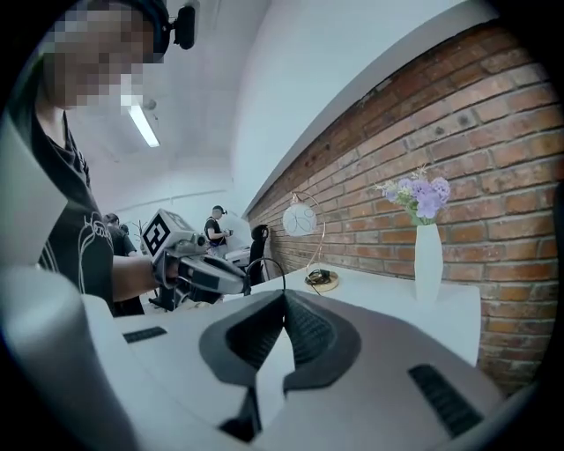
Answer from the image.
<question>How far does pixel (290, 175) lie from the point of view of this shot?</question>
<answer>Its depth is about 98.5 centimeters.</answer>
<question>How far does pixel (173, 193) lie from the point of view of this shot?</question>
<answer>Its depth is about 237.6 centimeters.</answer>
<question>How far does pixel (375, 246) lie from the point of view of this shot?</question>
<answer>Its depth is about 48.1 centimeters.</answer>
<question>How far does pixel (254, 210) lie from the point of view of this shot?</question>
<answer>Its depth is about 220.1 centimeters.</answer>
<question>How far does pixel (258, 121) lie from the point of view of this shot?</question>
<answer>Its depth is about 98.4 centimeters.</answer>
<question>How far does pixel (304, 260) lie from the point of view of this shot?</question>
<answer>Its depth is about 103.1 centimeters.</answer>
